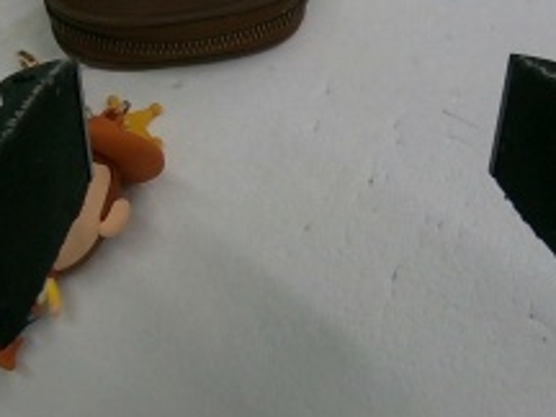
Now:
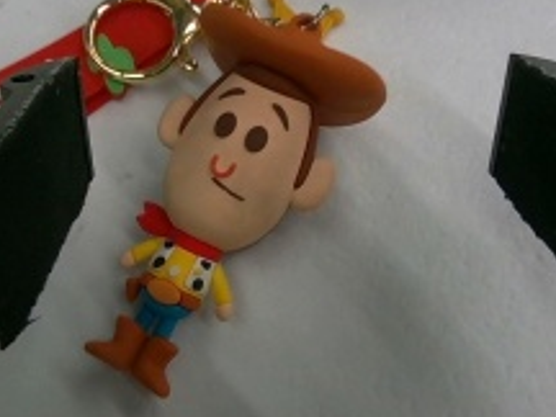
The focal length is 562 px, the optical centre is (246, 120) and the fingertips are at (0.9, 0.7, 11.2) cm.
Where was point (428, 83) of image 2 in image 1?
[220, 147]
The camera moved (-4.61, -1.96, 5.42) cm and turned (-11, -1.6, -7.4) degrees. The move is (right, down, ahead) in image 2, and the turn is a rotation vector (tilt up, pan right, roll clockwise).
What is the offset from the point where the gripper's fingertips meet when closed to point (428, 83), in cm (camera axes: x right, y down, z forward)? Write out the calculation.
Same point in image 1: (220, 147)
Lens distortion: small
Corrected for the turn = (220, 147) rotated by (11, 1.6, 7.4) degrees = (239, 36)
Disparity in x = 239 - 428 = -189 px
Pixels from centre = 239 - 246 = -7 px
Depth = (focal length * move right - pixels from centre * move ahead) / disparity = (562 * (-4.61) - (-7) * 5.42) / (-189) = (-2590.82 - (-37.94)) / (-189) = -2552.88 / (-189) = 13.5 cm
Right of the camera = (x - centre x) * depth / focal length = (428 - 246) * 13.5 / 562 = 4.4 cm
Down from the camera = (y - centre y) * depth / focal length = (83 - 120) * 13.5 / 562 = -0.9 cm
Offset = (right, down, depth) - fingertips = (4.4, -0.9, 13.5) - (0.9, 0.7, 11.2) = (3.5, -1.6, 2.3) cm
Would closing now pinch that exact spot? no
